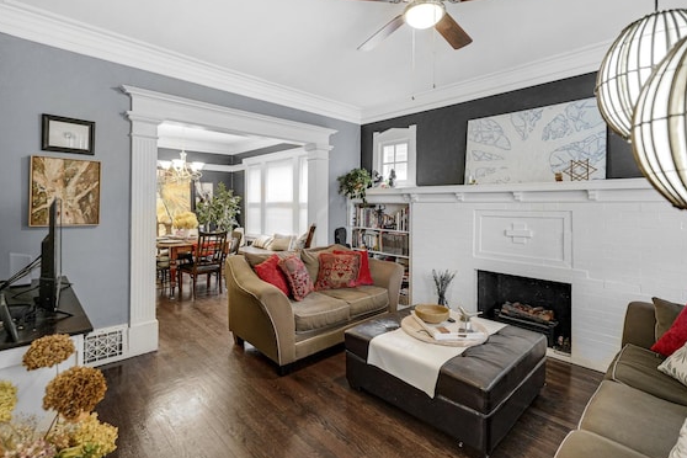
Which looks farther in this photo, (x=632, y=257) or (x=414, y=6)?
(x=632, y=257)

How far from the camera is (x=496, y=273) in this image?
12.5ft

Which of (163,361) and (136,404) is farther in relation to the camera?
(163,361)

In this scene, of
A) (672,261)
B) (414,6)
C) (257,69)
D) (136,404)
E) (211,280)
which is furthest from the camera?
(211,280)

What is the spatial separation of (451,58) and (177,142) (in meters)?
5.64

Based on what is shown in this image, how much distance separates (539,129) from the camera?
3.47m

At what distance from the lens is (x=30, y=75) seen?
8.11 ft

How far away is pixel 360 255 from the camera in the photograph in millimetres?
3933

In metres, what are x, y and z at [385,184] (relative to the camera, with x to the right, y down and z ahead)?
(0.57, -0.61, 4.74)

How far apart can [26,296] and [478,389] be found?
275 centimetres

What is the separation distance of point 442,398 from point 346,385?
0.86 meters

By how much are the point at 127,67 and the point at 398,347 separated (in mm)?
3192

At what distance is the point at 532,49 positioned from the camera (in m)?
3.15

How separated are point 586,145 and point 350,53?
7.50ft

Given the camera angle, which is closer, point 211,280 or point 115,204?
point 115,204

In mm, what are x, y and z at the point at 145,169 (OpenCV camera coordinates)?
(-1776, -536, 3021)

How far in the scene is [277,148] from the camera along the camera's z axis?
21.8 ft

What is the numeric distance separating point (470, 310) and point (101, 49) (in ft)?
14.0

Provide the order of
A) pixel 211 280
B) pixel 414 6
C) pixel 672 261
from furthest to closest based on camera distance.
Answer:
pixel 211 280, pixel 672 261, pixel 414 6

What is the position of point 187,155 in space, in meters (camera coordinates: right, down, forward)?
(-3.31, -1.56, 7.19)

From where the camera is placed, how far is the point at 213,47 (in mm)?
2999

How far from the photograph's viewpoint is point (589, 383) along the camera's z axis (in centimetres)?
284

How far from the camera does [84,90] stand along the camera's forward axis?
2.71m
